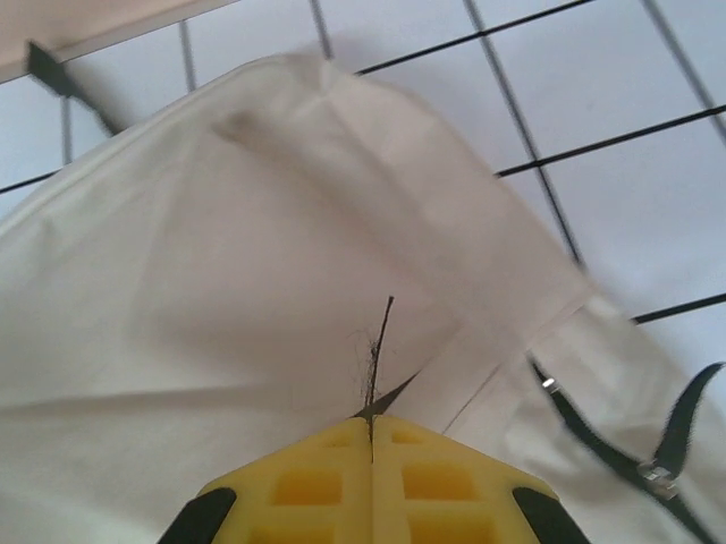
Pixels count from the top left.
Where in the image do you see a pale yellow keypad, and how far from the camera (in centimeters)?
I can't answer that: there isn't a pale yellow keypad in the photo.
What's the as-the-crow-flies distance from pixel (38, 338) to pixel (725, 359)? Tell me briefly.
My estimate is 37.0 cm.
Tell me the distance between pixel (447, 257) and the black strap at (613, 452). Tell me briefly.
Straight line: 12.0 cm.
